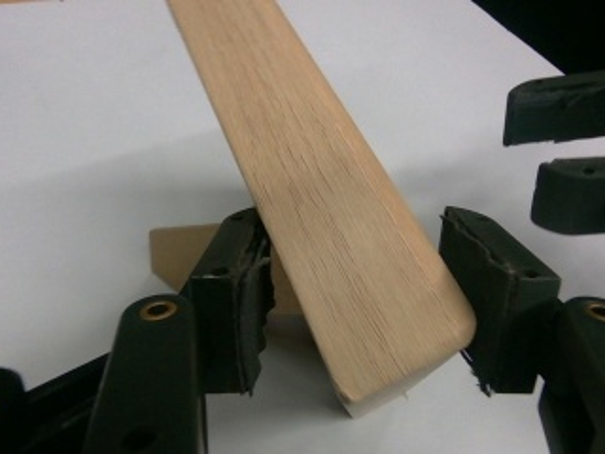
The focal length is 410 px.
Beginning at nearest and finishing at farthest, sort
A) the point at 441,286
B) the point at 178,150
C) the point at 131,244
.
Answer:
the point at 441,286
the point at 131,244
the point at 178,150

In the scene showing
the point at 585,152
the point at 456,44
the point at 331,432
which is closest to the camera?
the point at 331,432

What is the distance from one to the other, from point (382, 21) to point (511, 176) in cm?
19.5

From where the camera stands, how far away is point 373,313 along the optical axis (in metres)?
0.070

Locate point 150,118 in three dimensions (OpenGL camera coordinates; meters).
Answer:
(-0.089, 0.064, -0.243)

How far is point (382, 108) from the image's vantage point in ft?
0.995

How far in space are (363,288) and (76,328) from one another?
145 millimetres

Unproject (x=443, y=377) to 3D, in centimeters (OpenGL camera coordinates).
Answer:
(6.7, -7.2, -19.3)

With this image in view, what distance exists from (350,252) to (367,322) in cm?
1.2

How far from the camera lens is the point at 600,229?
0.389 feet

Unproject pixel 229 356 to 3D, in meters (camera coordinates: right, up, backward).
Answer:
(-0.013, -0.023, -0.072)

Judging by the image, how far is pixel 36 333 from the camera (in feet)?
0.540

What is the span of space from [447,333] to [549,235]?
243 mm

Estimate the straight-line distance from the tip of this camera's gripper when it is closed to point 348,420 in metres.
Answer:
0.095

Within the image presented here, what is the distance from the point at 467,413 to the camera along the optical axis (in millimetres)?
186

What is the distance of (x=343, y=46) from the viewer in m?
0.340

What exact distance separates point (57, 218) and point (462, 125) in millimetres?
278

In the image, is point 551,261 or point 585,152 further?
point 585,152

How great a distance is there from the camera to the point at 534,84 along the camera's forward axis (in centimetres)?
15.0

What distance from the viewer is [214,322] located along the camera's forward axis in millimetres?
72

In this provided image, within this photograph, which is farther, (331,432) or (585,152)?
(585,152)

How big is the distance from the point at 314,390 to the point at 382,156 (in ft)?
0.525

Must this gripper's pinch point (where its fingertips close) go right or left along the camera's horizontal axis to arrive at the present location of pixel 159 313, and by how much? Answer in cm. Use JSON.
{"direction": "left", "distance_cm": 3.8}

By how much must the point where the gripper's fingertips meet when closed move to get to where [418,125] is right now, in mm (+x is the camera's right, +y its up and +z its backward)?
(73, 83, -189)

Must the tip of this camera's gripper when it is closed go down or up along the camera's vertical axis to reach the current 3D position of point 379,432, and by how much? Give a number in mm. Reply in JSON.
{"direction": "down", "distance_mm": 80}

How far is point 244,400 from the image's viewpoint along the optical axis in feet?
0.551

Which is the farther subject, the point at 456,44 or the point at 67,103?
the point at 456,44
